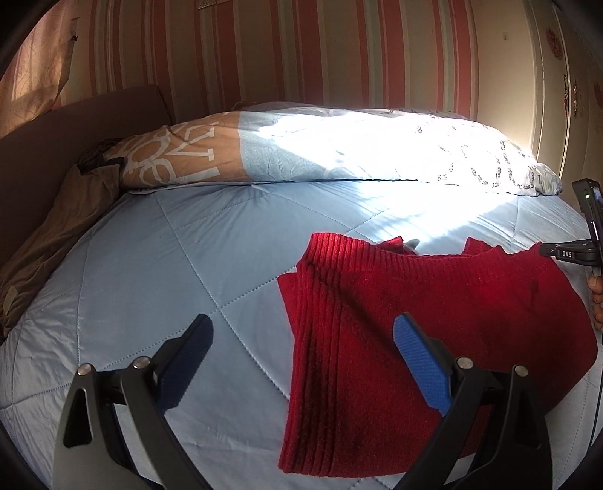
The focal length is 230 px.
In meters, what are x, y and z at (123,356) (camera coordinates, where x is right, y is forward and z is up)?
(-0.222, 0.201, -0.135)

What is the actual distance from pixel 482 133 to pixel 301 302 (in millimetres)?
928

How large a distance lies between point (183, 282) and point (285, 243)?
17.2cm

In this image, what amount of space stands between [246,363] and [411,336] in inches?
6.94

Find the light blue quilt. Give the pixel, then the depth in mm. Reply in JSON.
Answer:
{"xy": [169, 264], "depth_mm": 348}

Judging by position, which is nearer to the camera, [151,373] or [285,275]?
[151,373]

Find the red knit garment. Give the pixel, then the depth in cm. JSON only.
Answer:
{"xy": [433, 320], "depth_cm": 20.2}

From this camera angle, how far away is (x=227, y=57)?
3.465ft

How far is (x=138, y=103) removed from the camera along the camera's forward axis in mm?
981

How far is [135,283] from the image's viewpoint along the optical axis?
310 millimetres

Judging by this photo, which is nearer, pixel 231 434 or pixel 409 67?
pixel 231 434

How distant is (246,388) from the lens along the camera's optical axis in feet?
0.61

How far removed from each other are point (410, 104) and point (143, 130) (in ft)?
5.53

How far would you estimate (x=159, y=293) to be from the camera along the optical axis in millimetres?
294

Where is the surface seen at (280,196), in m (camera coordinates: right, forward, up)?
(-0.050, 0.513, 0.115)

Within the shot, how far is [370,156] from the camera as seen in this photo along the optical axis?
518mm

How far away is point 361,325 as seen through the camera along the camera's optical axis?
19.0cm

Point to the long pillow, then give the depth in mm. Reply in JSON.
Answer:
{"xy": [339, 150], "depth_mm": 520}

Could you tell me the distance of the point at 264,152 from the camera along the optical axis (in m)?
0.53

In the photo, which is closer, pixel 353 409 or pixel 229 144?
pixel 353 409
